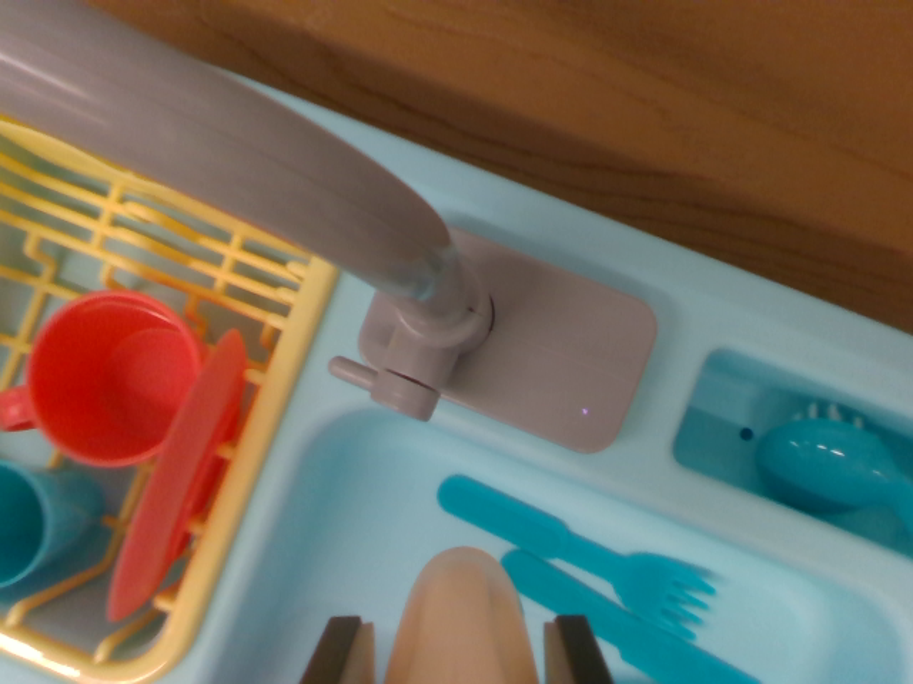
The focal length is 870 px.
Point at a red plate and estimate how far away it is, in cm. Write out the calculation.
Location: (179, 478)
Edge pixels: (120, 618), (242, 343)
Apparent span = √((242 - 120)² + (618 - 343)²) = 301 px
True span ≈ 9.0 cm
Distance = focal length · true span / apparent span = 870 · 9.0 / 301 = 26.0 cm
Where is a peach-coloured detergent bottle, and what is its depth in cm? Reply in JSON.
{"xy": [465, 606], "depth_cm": 15.0}
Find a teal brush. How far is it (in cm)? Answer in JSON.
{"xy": [828, 462], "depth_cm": 28.6}
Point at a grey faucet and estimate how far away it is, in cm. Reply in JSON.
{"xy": [414, 335], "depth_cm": 22.1}
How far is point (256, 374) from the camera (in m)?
0.276
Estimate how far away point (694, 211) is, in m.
0.380
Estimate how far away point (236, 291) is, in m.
0.323
